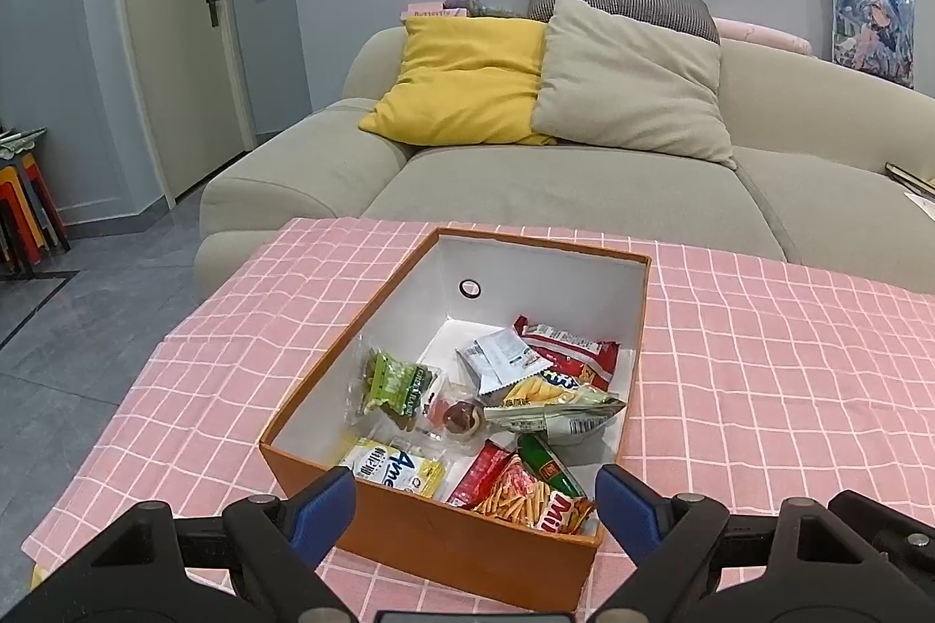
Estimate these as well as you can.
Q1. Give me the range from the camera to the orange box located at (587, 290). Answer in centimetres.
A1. 48.4 centimetres

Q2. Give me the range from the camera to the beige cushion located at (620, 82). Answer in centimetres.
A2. 94.0 centimetres

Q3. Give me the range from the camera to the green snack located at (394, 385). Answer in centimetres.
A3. 38.9 centimetres

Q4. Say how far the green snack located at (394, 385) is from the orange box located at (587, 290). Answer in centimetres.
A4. 21.4 centimetres

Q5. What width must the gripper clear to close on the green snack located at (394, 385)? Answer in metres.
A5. 0.052 metres

